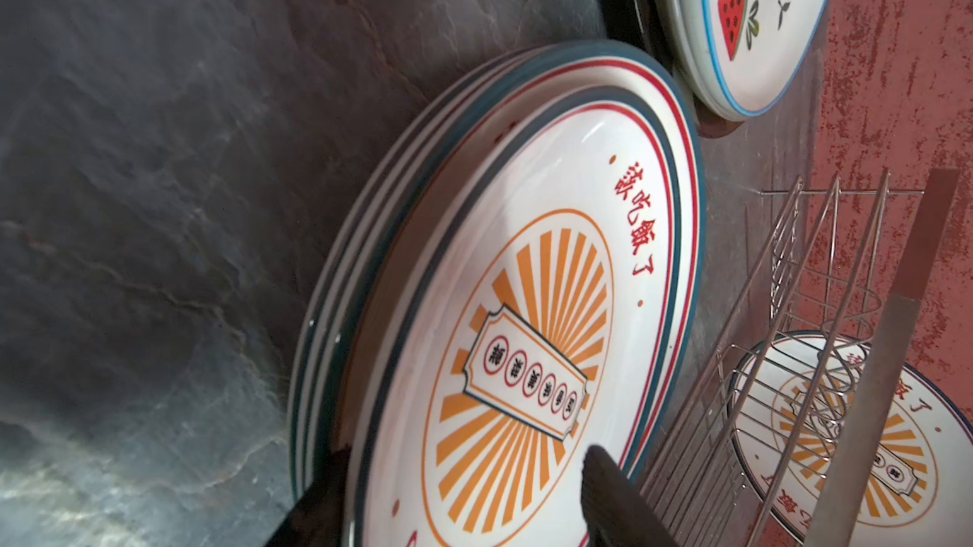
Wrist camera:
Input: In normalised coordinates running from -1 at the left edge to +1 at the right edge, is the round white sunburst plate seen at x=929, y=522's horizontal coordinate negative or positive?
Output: Positive.
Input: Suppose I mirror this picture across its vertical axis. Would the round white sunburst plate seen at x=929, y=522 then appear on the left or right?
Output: Left.
